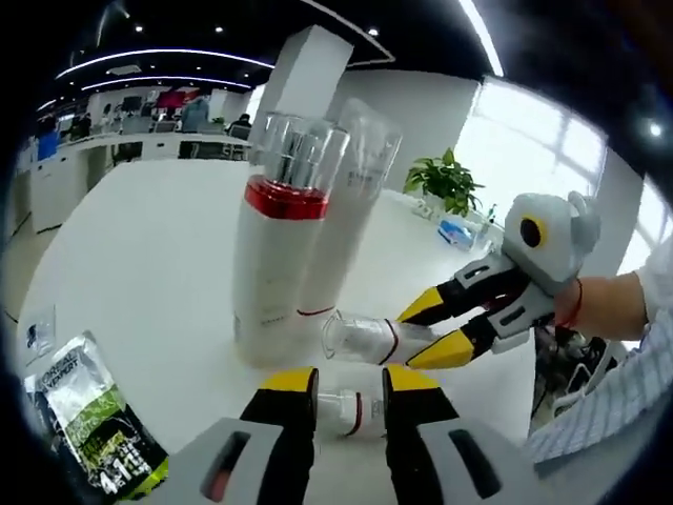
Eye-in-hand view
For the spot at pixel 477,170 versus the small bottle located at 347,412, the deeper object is the spot at pixel 477,170.
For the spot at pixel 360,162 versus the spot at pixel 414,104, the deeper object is the spot at pixel 414,104.
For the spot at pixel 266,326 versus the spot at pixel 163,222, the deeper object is the spot at pixel 163,222.
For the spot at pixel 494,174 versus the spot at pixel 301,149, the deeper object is the spot at pixel 494,174.
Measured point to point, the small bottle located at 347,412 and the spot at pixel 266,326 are 7.4 cm apart.
